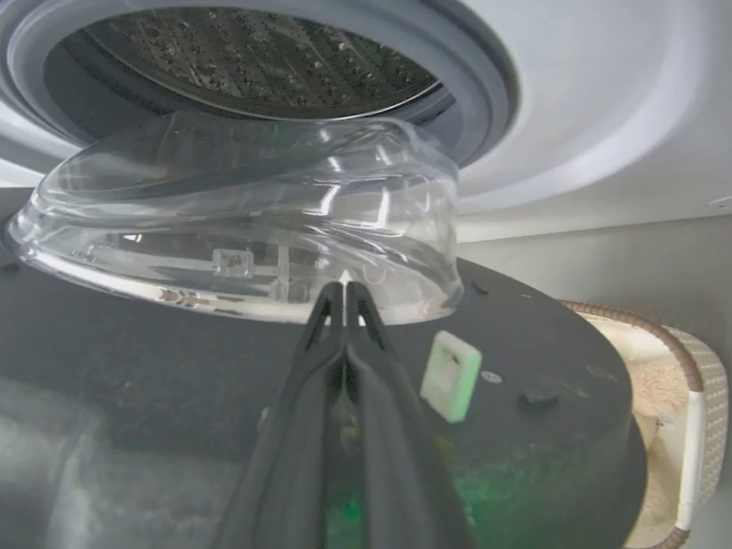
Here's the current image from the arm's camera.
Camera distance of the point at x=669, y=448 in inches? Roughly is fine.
about 16 inches

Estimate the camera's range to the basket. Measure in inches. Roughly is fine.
about 14 inches

